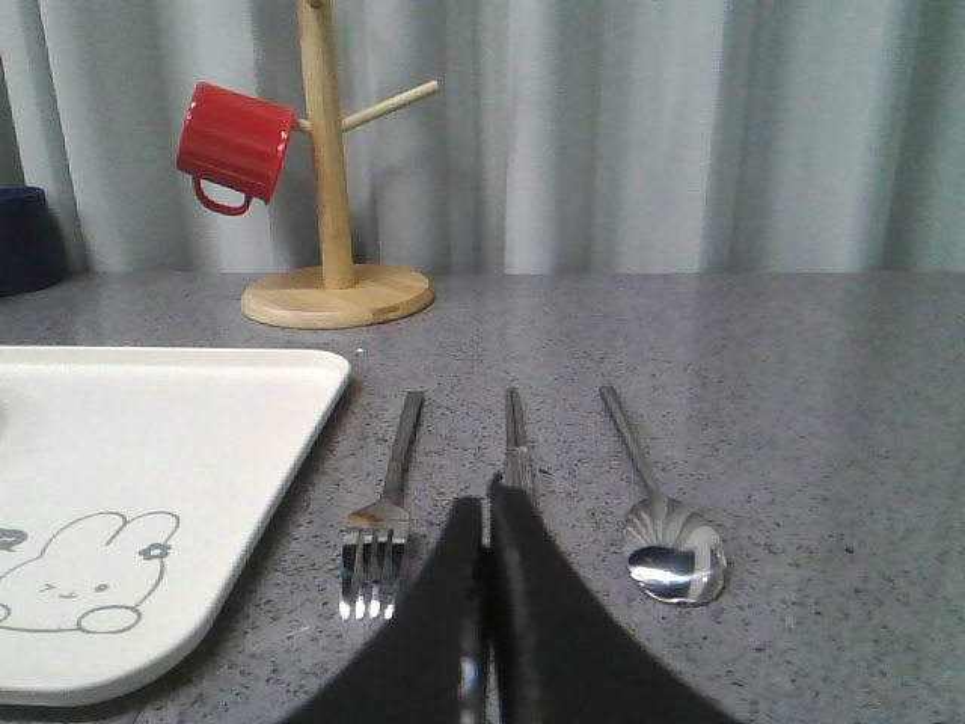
Would a robot be mistaken if it reported that the slim utensil handle at 413,400 appears right of the silver spoon at 671,546 in the camera image?
Answer: yes
Suppose a depth sensor's output is colored so far things are bright and near things are dark. Which of the slim utensil handle at 413,400 or the fork at 377,534 shows up darker?
Answer: the fork
If x-coordinates increased from the right edge toward the left edge, would the silver spoon at 671,546 have a lower x-coordinate than the fork at 377,534?
Answer: yes
